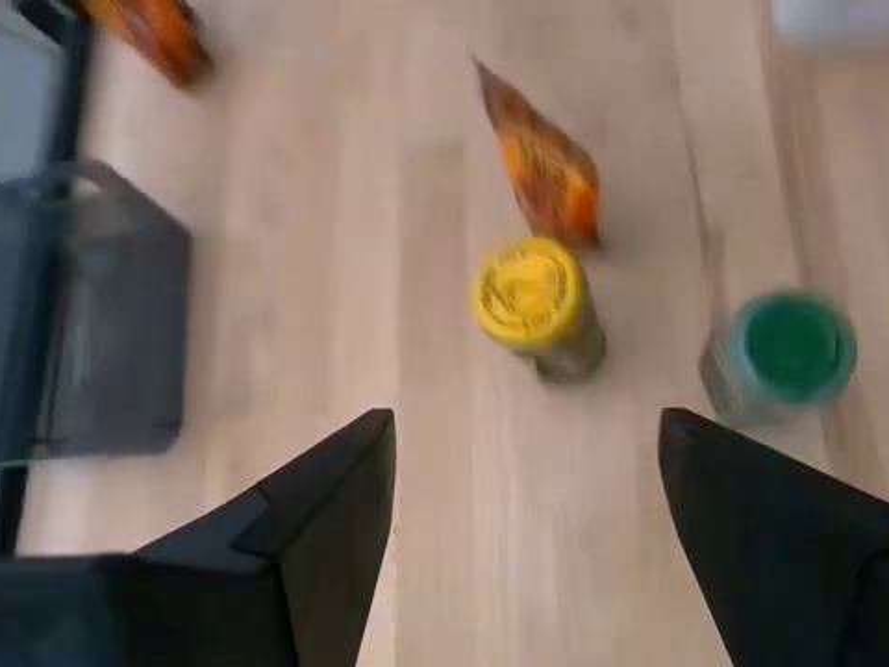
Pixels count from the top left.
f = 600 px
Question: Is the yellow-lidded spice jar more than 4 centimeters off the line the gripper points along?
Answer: No

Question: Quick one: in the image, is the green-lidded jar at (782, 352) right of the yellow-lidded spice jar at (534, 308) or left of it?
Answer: Right

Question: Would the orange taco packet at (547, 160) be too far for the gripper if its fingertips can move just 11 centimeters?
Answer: Yes

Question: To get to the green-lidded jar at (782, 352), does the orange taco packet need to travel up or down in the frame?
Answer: Down

